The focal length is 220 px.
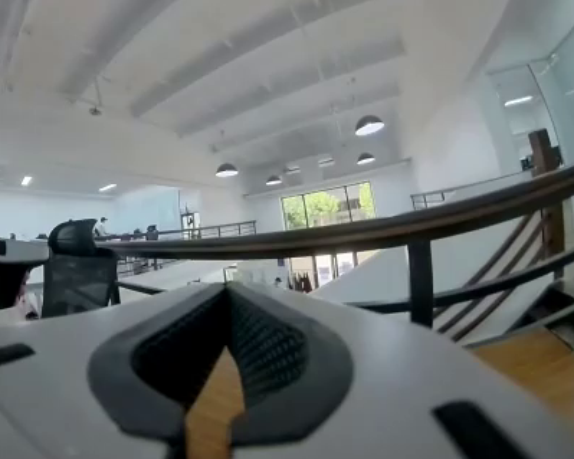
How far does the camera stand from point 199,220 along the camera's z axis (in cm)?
526.1

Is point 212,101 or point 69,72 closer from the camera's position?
point 69,72

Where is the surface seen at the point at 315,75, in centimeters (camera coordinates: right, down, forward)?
(75.0, -302.4, 376.1)

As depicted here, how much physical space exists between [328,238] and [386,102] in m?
5.806

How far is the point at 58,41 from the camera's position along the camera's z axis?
3.442 ft

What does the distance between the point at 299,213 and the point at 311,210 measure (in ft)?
1.102

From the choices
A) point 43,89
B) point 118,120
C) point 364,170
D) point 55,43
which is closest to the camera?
point 55,43

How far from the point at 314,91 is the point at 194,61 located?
8.659 feet

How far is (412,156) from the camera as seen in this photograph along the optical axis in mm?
5880

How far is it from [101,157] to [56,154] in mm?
963

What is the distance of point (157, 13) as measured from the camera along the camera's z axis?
1362 millimetres

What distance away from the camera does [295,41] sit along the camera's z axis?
8.956 ft

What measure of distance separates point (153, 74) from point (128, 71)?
45.8cm

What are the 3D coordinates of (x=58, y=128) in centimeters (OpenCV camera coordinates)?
(-426.3, -169.8, 230.3)

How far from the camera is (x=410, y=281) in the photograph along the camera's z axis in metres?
0.579

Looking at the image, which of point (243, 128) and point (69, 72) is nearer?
point (69, 72)

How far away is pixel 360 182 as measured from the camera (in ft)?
20.347

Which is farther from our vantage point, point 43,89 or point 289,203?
point 289,203

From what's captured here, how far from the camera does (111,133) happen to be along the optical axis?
3.370 meters

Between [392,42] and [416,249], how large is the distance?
4570 mm

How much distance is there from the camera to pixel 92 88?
223.2 centimetres

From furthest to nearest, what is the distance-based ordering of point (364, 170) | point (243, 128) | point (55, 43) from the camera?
point (364, 170), point (243, 128), point (55, 43)

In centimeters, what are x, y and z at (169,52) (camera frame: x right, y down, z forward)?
(-172.7, -274.1, 228.4)
